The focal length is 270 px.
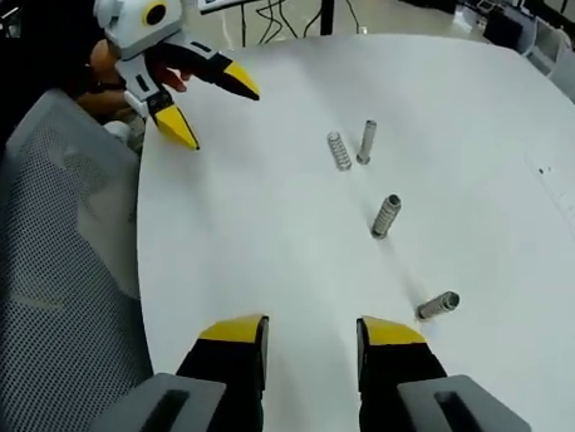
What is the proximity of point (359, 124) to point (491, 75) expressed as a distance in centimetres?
45.9

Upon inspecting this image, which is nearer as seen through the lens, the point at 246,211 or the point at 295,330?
the point at 295,330

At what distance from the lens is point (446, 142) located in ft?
1.025

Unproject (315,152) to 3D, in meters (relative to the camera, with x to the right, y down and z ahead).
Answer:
(0.033, -0.075, 0.309)

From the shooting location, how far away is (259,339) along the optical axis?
3.49 inches

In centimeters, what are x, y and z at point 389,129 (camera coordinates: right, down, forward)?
(13.7, -11.5, 32.6)

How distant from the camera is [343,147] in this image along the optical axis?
11.96 inches

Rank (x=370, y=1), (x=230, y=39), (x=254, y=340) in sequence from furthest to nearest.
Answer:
(x=370, y=1) > (x=230, y=39) > (x=254, y=340)

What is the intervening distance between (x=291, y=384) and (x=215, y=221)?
0.567ft

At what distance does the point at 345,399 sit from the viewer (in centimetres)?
17.6

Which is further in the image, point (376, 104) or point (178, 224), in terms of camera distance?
point (376, 104)

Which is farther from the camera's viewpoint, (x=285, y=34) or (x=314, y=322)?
(x=285, y=34)

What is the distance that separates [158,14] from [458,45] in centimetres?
74.5

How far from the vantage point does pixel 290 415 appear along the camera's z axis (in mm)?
172

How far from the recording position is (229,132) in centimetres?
33.7

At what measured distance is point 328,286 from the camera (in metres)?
0.228

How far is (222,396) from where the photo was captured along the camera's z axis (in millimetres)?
59

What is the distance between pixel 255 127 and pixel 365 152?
0.149 m

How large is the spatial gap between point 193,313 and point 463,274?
0.262 meters

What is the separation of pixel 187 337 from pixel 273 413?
99 mm

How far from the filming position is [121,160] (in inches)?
11.92

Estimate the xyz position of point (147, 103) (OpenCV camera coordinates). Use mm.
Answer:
(-126, -97, 198)

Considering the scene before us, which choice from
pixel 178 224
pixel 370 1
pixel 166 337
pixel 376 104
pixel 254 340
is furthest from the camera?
pixel 370 1
